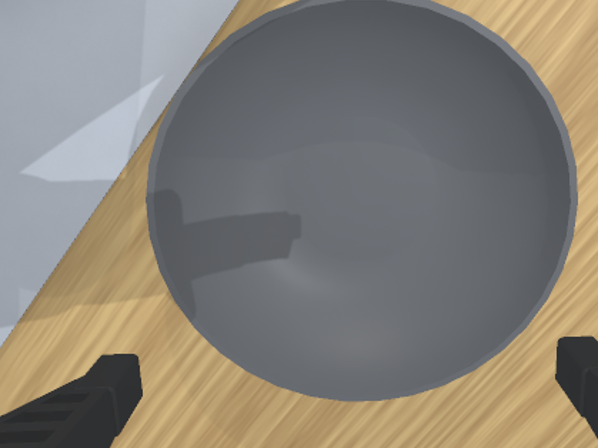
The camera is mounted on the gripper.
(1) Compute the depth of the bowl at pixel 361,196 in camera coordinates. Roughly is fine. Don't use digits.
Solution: Twenty-seven centimetres.
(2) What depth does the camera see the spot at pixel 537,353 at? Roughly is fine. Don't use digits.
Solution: Thirty centimetres.
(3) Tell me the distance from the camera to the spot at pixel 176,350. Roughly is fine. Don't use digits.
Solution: Thirty-one centimetres.
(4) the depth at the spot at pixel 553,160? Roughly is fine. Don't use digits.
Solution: Twenty-three centimetres.
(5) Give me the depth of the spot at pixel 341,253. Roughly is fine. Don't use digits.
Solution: Twenty-eight centimetres.
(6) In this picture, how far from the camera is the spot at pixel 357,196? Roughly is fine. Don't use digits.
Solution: Twenty-seven centimetres.
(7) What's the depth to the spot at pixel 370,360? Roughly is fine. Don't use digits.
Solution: Twenty-seven centimetres.
